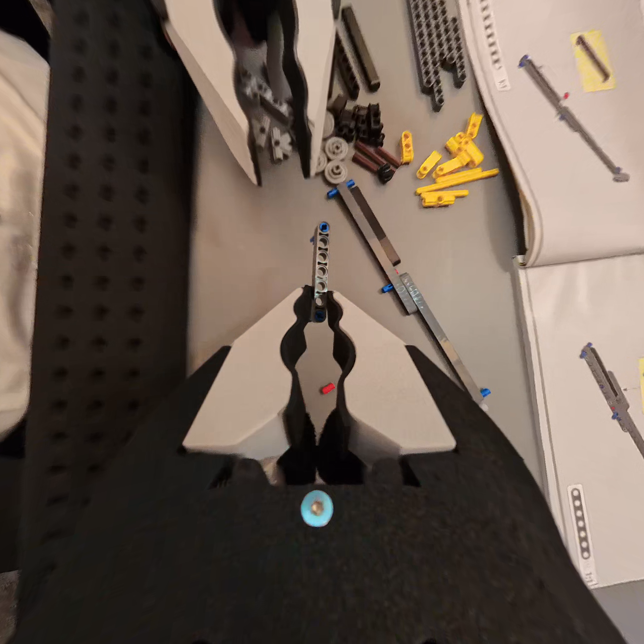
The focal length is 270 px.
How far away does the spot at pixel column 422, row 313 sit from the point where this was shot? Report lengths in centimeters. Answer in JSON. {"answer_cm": 21.4}
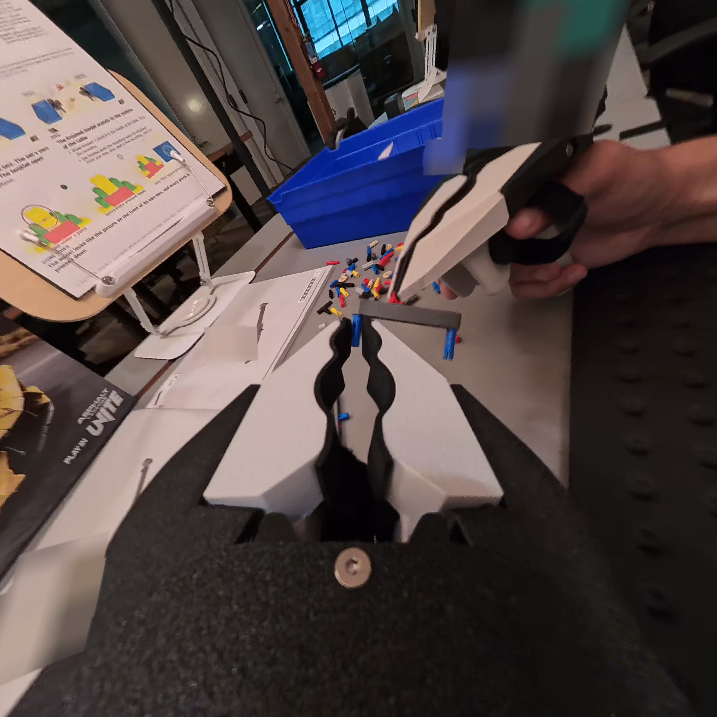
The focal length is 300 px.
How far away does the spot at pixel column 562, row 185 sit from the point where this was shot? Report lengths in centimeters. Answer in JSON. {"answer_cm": 14.9}
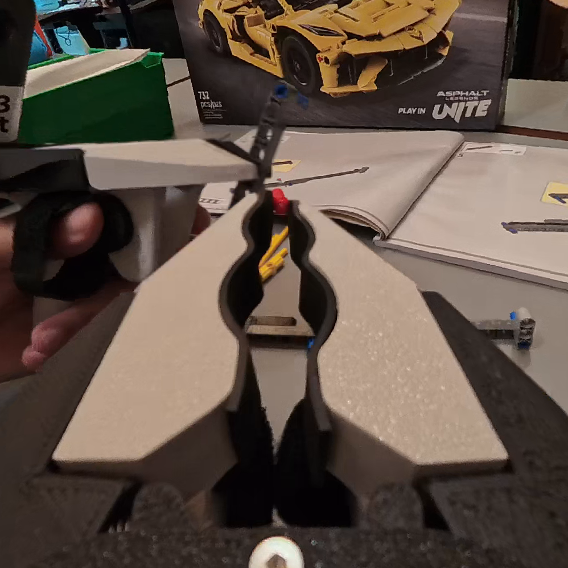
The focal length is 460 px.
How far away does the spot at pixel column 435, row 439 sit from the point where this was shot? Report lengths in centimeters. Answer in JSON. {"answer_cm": 6.9}
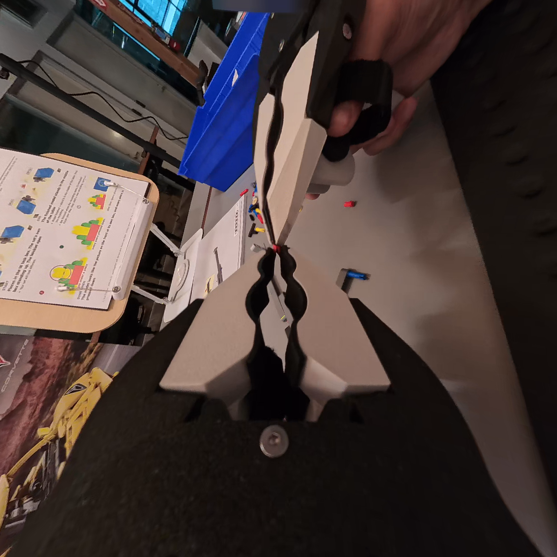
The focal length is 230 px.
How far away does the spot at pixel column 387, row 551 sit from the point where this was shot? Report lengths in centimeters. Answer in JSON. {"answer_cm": 3.7}
